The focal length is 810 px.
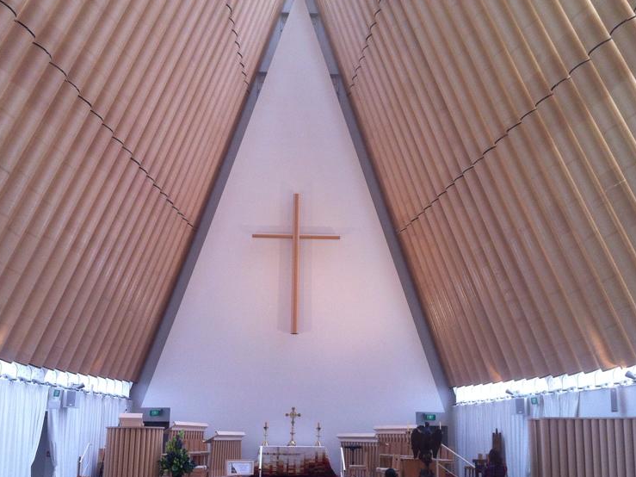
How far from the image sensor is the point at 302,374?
2044cm

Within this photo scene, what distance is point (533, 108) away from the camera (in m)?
11.6

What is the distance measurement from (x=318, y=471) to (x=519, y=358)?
20.1 feet

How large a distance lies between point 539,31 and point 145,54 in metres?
6.24

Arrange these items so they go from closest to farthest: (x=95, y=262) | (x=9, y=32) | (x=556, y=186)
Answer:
(x=9, y=32), (x=556, y=186), (x=95, y=262)

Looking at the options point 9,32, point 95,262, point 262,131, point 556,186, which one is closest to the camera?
point 9,32

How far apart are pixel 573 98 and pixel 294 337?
38.4ft

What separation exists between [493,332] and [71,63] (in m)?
9.85

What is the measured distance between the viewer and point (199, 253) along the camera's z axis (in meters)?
21.0

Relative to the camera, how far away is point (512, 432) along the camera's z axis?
16310mm

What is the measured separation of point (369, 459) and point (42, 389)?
7683 millimetres

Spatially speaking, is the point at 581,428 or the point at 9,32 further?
the point at 581,428

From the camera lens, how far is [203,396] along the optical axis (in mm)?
20171

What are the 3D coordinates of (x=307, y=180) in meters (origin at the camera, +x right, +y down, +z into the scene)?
(-0.27, -1.53, 21.44)

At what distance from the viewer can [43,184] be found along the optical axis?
1172 cm

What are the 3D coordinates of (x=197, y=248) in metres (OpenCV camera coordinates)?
(-3.11, 0.26, 20.94)

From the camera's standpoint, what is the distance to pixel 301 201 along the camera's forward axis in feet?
69.9

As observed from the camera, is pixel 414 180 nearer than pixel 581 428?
No

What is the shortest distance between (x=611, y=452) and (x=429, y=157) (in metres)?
6.81

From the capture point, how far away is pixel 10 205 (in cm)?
1100

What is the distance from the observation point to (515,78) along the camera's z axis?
11837 mm

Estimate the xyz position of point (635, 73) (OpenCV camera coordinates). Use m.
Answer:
(3.49, -1.81, 9.00)

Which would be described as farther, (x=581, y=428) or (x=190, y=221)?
(x=190, y=221)
